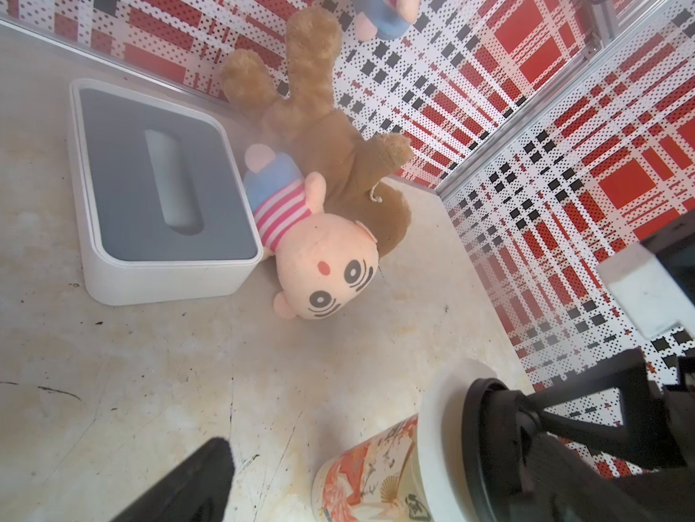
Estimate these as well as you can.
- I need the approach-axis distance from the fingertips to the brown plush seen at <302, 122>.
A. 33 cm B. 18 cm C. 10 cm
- A
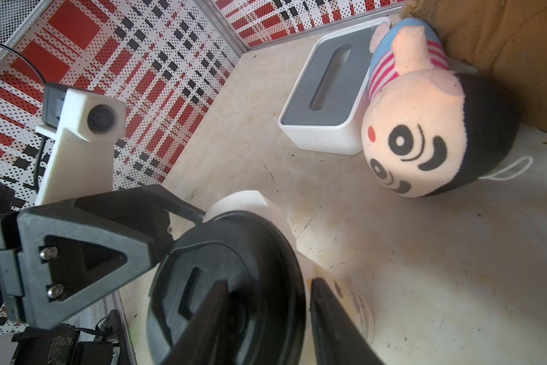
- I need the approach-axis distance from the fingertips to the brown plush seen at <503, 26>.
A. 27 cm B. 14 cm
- B
